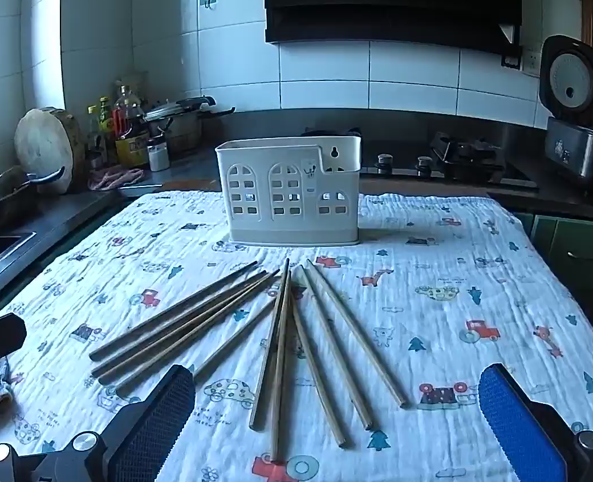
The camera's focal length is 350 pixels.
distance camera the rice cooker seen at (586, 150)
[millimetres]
721
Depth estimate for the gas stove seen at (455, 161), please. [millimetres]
937
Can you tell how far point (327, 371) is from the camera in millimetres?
287
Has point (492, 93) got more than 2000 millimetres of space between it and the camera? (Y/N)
N
